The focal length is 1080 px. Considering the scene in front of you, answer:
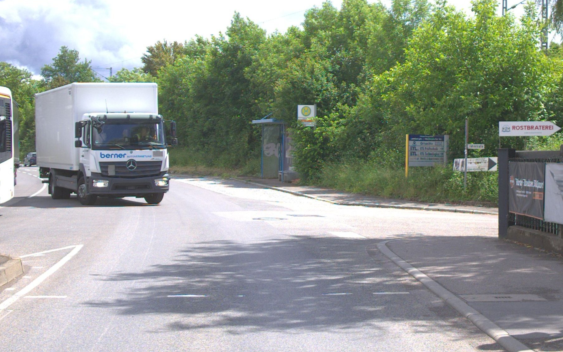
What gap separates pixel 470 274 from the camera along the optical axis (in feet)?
40.7

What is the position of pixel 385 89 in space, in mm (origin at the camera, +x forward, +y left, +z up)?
(38000, -3674, 3045)

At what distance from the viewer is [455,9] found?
117 ft

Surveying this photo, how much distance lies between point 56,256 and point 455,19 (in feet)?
75.5

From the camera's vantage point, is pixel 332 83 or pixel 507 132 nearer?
pixel 507 132

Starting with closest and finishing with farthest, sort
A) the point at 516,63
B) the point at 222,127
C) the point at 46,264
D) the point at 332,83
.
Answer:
1. the point at 46,264
2. the point at 516,63
3. the point at 332,83
4. the point at 222,127

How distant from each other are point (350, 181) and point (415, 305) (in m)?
31.8

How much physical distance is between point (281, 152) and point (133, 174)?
22.8 m

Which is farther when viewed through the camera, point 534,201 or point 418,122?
point 418,122

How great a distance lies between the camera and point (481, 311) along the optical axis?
31.5ft

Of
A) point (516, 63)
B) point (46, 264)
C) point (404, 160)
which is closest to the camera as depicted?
point (46, 264)

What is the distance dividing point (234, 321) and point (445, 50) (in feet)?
90.0

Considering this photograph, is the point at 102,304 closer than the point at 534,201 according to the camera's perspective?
Yes

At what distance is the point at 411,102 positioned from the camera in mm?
38898

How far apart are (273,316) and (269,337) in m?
1.14

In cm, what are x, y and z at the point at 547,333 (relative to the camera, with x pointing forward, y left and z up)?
(839, -208, -122)

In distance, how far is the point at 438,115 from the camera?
118 ft

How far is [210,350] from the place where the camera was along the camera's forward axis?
822cm

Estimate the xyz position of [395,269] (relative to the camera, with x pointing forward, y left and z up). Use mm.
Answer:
(13286, -1410, -1152)

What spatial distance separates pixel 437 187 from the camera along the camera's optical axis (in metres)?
34.5

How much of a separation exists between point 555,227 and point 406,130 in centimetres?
2142

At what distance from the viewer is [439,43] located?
35.2m

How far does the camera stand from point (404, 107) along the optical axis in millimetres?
44401
